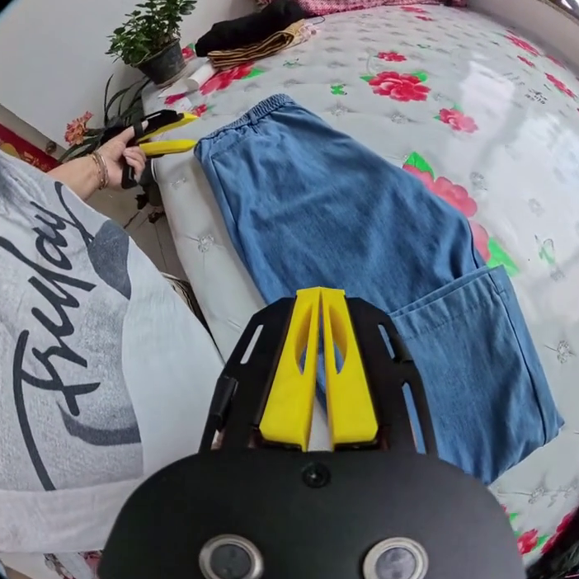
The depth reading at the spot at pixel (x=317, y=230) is two hundred ninety-two millimetres.
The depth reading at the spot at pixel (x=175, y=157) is four hundred seventy millimetres.
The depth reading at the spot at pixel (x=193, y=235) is three hundred eighty-two millimetres.
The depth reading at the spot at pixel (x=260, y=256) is three hundred eleven millimetres.
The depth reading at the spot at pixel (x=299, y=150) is three hundred thirty-six millimetres.
